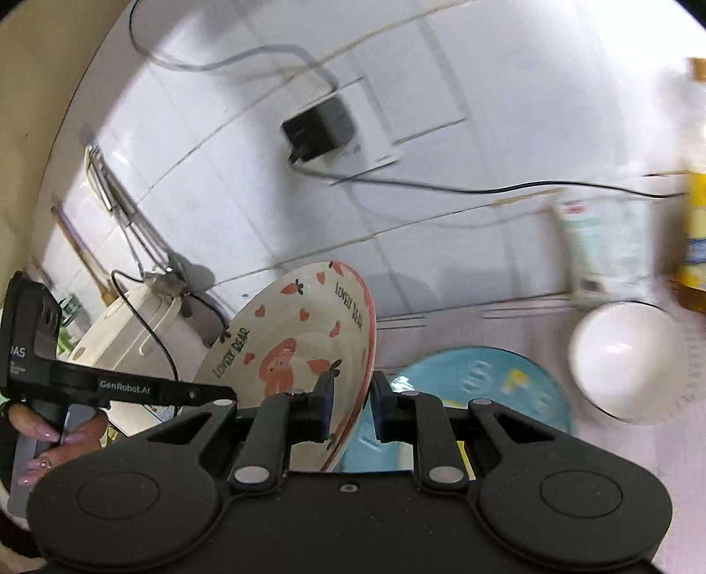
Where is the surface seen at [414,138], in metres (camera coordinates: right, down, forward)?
(0.066, -0.162, 0.290)

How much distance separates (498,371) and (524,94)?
10.29 inches

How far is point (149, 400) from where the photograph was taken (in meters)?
0.17

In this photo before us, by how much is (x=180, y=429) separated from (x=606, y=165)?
1.249 ft

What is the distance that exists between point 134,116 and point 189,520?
0.51m

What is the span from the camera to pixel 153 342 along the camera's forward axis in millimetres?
450

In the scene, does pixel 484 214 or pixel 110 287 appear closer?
pixel 484 214

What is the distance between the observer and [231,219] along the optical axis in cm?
43.5

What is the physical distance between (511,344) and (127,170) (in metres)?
0.62

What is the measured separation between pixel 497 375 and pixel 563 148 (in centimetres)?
23.2

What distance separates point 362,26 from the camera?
0.22 meters

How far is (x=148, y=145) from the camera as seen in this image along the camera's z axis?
14.71 inches

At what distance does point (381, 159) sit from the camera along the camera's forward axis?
31.5cm

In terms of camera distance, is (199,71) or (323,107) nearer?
(323,107)

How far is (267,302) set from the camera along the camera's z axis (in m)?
0.23

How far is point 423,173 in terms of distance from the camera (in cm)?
31.4

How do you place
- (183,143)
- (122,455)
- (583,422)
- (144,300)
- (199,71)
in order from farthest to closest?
(144,300) > (183,143) > (199,71) > (583,422) > (122,455)

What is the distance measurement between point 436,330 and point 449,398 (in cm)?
11.9

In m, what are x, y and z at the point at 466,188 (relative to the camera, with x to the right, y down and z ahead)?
(0.123, -0.119, 0.310)

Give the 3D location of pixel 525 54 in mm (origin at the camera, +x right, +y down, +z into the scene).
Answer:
(156, -218, 192)

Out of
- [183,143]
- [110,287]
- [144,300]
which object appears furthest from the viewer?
[110,287]

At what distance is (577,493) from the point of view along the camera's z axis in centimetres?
4.2

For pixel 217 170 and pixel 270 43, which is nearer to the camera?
pixel 270 43
